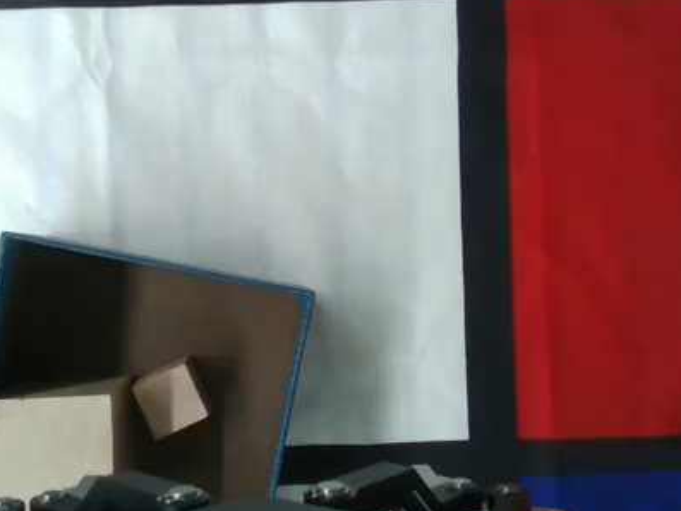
1. Need depth of the spot at x=182, y=163 from the camera.
420 millimeters.
2. From where the camera stands, is the spot at x=52, y=165 or the spot at x=48, y=403 closer?
The spot at x=48, y=403.
3. Check which of the spot at x=9, y=326 and the spot at x=602, y=424 is farther from the camera.
The spot at x=602, y=424.
